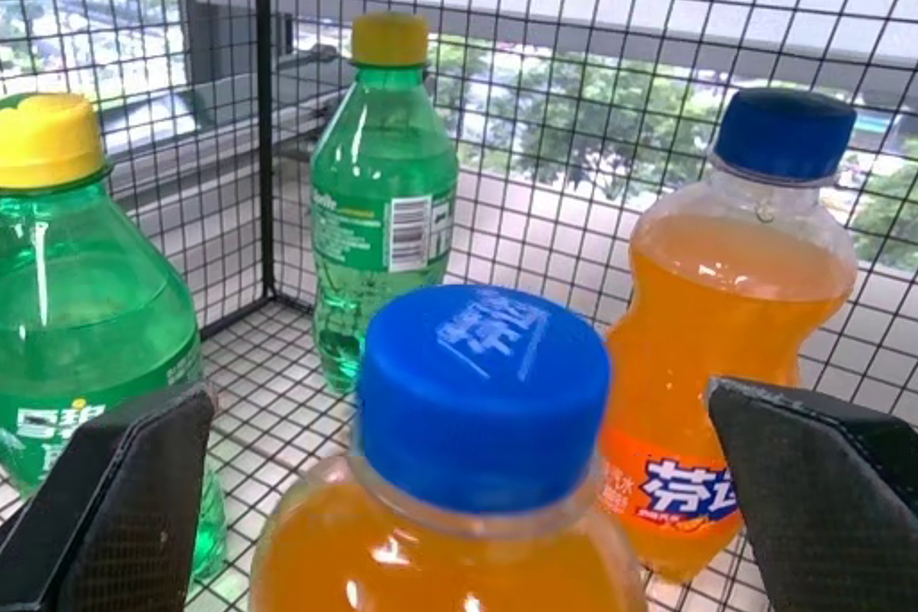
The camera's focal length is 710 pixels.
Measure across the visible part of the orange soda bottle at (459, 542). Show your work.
Physical size ≈ 5.4 cm
Edges: (260, 542), (627, 542)
Size in pixels = 627 - 260 = 367 px
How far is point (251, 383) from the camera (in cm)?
34.0
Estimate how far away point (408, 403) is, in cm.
7.6
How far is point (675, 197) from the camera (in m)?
0.194
